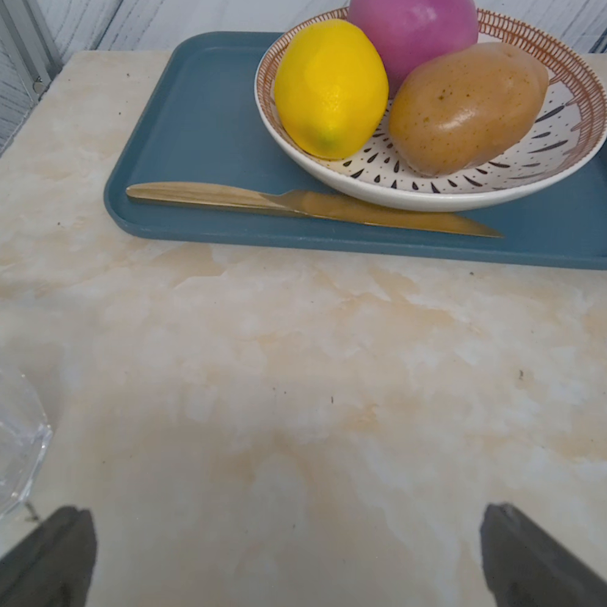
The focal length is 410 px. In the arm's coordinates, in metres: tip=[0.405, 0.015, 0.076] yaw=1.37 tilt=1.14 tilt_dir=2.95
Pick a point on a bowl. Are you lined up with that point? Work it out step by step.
Bowl: at (562, 141)
Spot straight below the gripper: (276, 557)
Error right in the image ≈ 0.159 m
Error up in the image ≈ 0.175 m
Image right, in the arm's axes = (cos(yaw), sin(yaw)) = (cos(1.37), sin(1.37)) = (0.199, 0.980)
Image up, in the arm's axes = (-sin(yaw), cos(yaw)) = (-0.980, 0.199)
Move = error right × image right + error up × image up = 0.159 × (0.199, 0.980) + 0.175 × (-0.980, 0.199) = (-0.140, 0.191) m
Goal = tip + move = (0.405, 0.015) + (-0.140, 0.191) = (0.265, 0.206) m
Distance to move = √((-0.140)² + 0.191²) = 0.237 m
Lined up (within 0.02 m)? 0.237 ≥ 0.02, so no
